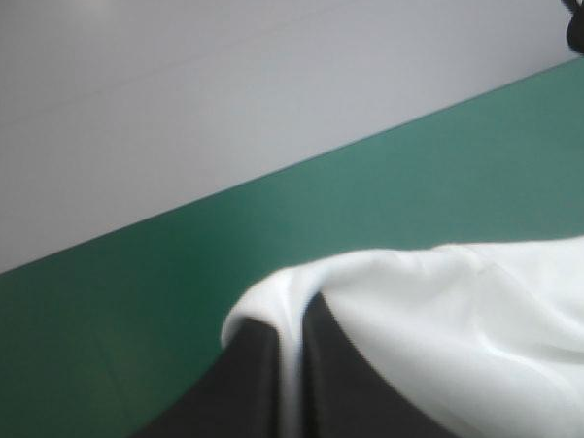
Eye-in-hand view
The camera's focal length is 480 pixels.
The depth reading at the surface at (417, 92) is 28 inches.
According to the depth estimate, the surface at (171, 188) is 27 inches from the camera.
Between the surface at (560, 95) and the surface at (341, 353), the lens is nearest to the surface at (341, 353).
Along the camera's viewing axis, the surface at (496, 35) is 30 inches out.
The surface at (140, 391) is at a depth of 21 inches.
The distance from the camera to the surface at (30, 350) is 23 inches.
